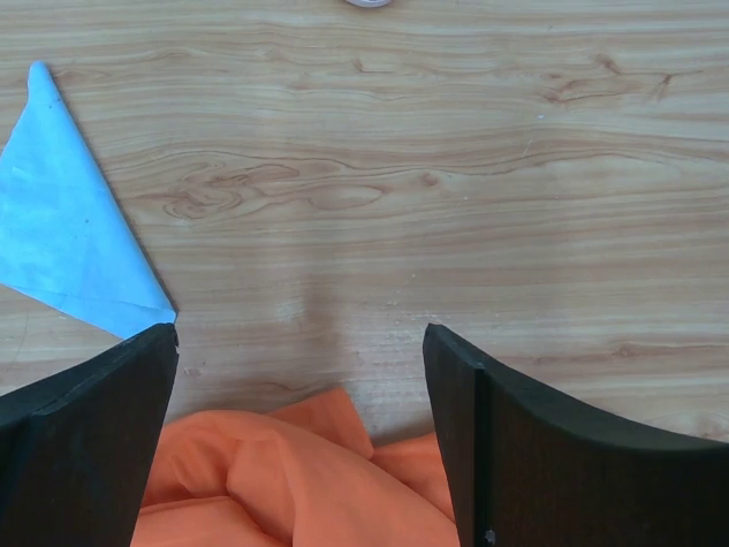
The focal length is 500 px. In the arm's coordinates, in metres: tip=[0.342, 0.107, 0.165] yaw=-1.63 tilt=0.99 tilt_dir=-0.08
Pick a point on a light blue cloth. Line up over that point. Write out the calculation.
Light blue cloth: at (46, 241)
Spot straight below the gripper: (299, 336)
Gap right in the picture ≈ -0.148 m
Gap up in the picture ≈ 0.054 m
Picture right, in the arm's axes = (cos(yaw), sin(yaw)) = (cos(-1.63), sin(-1.63)) = (-0.059, -0.998)
Picture up, in the arm's axes = (-sin(yaw), cos(yaw)) = (0.998, -0.059)
Move = gap right × picture right + gap up × picture up = -0.148 × (-0.059, -0.998) + 0.054 × (0.998, -0.059) = (0.063, 0.145) m
New position = tip + move = (0.342, 0.107) + (0.063, 0.145) = (0.405, 0.252) m
Distance to move = √(0.063² + 0.145²) = 0.158 m
Lined up before the move (within 0.02 m)? 0.158 ≥ 0.02, so no
